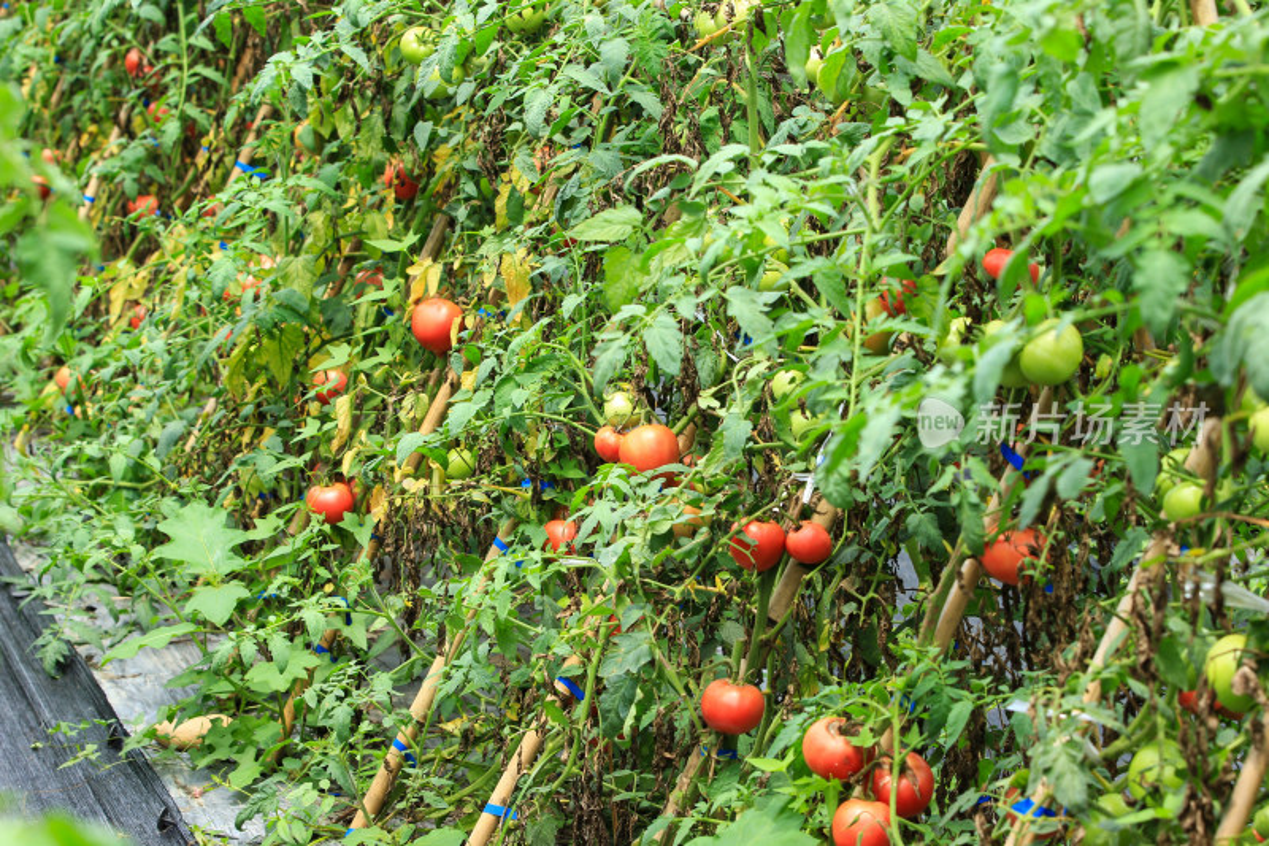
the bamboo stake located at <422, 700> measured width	2 centimetres
